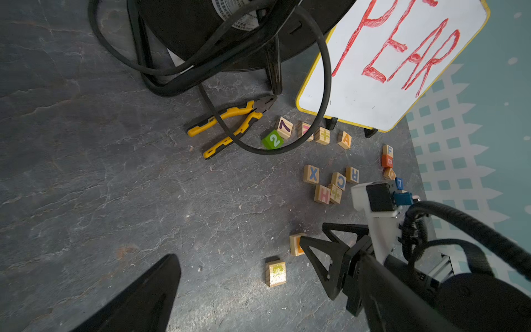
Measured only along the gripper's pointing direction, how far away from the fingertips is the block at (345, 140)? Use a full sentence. Along the gripper's pointing direction, the block at (345, 140) lies ahead of the fingertips by 13.6 inches.
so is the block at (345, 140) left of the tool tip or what No.
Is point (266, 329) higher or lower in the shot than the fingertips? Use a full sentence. In the shot, point (266, 329) appears lower than the fingertips.
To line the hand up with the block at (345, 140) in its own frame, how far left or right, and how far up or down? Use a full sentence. The alignment correction needed for the block at (345, 140) in the tool frame is 7.2 inches to the right and 2.7 inches down.
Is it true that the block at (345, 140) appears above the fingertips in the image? Yes.
